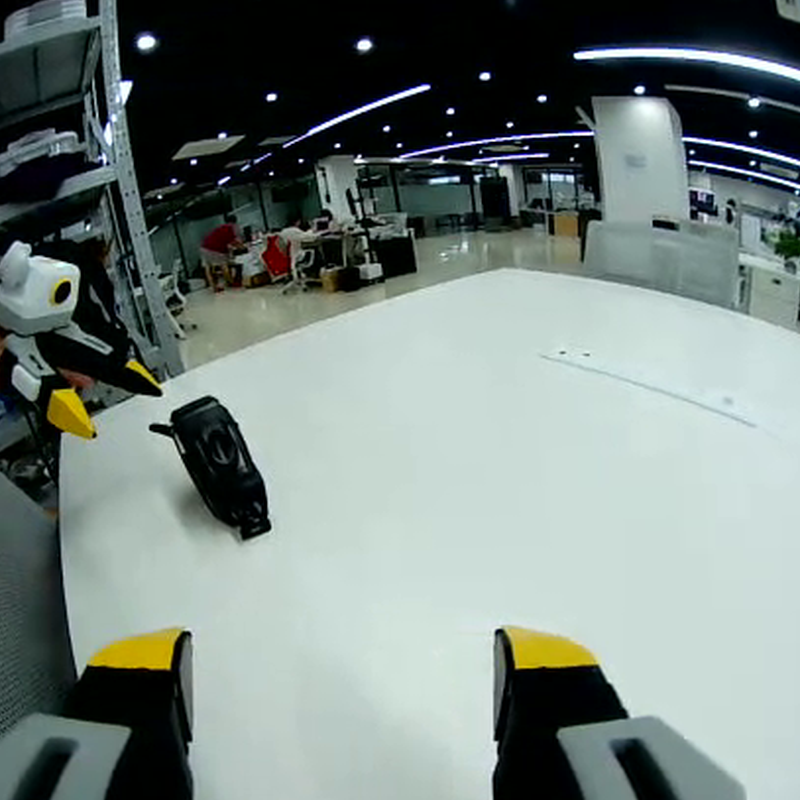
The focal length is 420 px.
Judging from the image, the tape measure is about 113 mm long.
